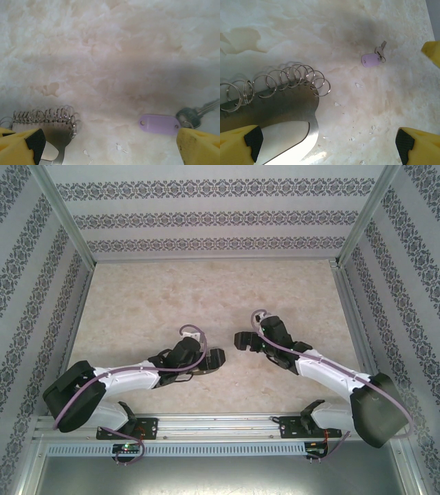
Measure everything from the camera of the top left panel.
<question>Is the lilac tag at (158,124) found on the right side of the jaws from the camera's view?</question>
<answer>Yes.</answer>
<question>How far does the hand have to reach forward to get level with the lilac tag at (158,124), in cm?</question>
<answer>6</answer>
